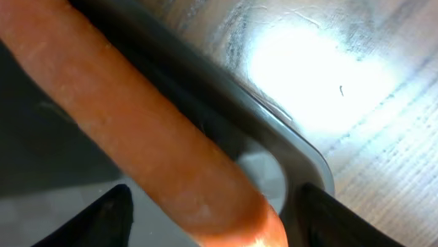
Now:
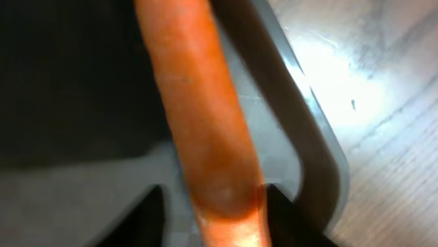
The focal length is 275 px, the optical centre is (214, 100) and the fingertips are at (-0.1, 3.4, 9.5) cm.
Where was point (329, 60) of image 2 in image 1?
[314, 42]
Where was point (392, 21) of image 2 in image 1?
out of view
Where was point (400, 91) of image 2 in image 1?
[390, 75]
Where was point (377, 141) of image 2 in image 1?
[368, 130]
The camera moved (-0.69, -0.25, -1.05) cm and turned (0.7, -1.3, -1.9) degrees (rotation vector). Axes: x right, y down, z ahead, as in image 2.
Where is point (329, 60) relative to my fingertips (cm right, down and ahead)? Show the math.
In image 1: (314, 42)
Lens distortion: small
Corrected for the turn = (314, 42) rotated by (-0.7, 1.3, 1.9) degrees = (323, 48)
Disparity in y = 48 - 60 = -12 px
Pixels from centre = 48 - 100 = -52 px
Depth = (focal length * move down - pixels from centre * move ahead) / disparity = (275 * (-0.25) - (-52) * (-1.05)) / (-12) = (-68.75 - 54.6) / (-12) = -123.35 / (-12) = 10.3 cm
Right of the camera = (x - centre x) * depth / focal length = (329 - 214) * 10.3 / 275 = 4.3 cm
Down from the camera = (y - centre y) * depth / focal length = (60 - 100) * 10.3 / 275 = -1.5 cm
From the fingertips = (right, down, depth) - fingertips = (4.3, -1.5, 10.3) - (-0.1, 3.4, 9.5) = (4.4, -4.9, 0.8) cm
Between the fingers? no
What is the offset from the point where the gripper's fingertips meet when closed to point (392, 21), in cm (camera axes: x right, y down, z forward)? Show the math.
In image 1: out of view, so can't triangulate
Estimated depth: about 10.5 cm
Right of the camera = (x - centre x) * depth / focal length = (392 - 214) * 10.5 / 275 = 6.8 cm
Down from the camera = (y - centre y) * depth / focal length = (21 - 100) * 10.5 / 275 = -3.0 cm
From the fingertips = (right, down, depth) - fingertips = (6.8, -3.0, 10.5) - (-0.1, 3.4, 9.5) = (6.9, -6.4, 1.0) cm
Between the fingers? no
